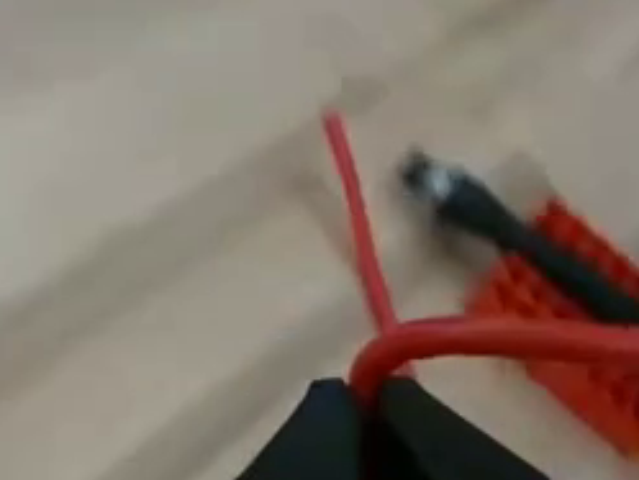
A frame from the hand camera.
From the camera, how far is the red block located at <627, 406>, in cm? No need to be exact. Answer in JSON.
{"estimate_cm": 22}
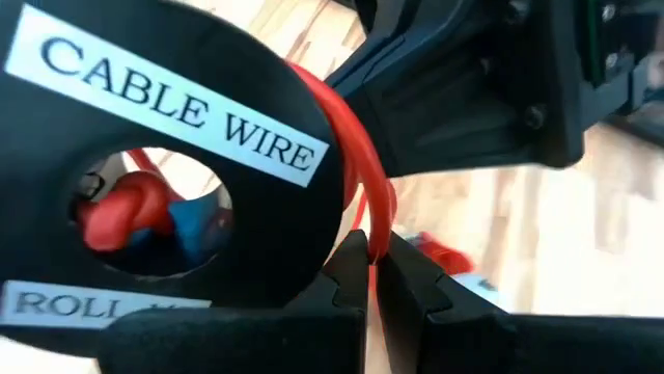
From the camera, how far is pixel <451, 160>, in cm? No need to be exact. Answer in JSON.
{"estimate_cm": 9}
